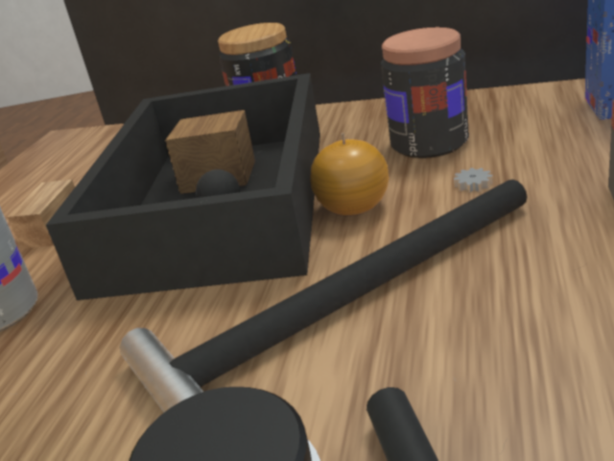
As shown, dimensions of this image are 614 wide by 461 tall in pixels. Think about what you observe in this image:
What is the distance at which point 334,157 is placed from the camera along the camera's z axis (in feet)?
1.931

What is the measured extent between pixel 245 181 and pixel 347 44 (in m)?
0.410

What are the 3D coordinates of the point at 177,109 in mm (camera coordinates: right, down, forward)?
(-152, -140, 785)

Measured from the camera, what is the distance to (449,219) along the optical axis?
1.761 ft

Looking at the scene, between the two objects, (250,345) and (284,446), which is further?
(250,345)

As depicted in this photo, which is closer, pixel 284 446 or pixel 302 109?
pixel 284 446

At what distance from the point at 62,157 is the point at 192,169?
283 mm

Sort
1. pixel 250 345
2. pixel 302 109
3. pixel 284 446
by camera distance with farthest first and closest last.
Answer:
pixel 302 109
pixel 250 345
pixel 284 446

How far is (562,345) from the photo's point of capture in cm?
43.0

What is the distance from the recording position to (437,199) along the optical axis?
620 mm

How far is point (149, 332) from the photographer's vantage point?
475 millimetres

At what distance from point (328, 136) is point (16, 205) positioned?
0.371 m

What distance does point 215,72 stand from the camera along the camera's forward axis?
3.547 feet

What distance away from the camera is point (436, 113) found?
0.668m

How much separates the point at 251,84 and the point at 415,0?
335 millimetres

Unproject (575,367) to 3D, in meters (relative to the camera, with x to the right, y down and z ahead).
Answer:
(0.161, 0.082, 0.411)

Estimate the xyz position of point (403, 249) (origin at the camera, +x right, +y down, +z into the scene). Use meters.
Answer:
(0.073, 0.014, 0.513)

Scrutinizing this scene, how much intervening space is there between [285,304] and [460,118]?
1.040 ft

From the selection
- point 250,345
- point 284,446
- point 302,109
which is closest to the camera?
point 284,446

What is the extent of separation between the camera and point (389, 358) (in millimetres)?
445

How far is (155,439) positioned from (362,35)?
2.844 ft

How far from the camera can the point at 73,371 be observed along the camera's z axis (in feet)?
1.604
